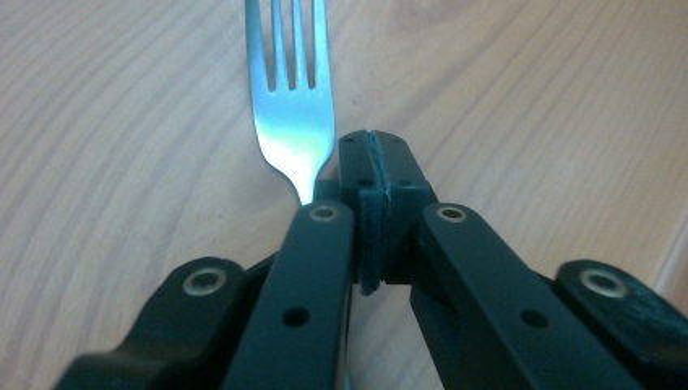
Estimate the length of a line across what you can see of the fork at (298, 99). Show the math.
True size: about 2.4 cm
Edges: (251, 104), (332, 97)
Size in pixels = sqrt((332 - 251)^2 + (104 - 97)^2) = 81 px
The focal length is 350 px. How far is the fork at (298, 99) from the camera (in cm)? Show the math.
Distance = focal length * true size / size in pixels = 350 * 2.4 / 81 = 10.4 cm
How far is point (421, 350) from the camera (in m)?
0.11
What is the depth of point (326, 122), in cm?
10.8
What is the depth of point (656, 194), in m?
0.14
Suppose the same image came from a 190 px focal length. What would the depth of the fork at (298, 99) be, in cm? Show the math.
Distance = focal length * true size / size in pixels = 190 * 2.4 / 81 = 5.6 cm
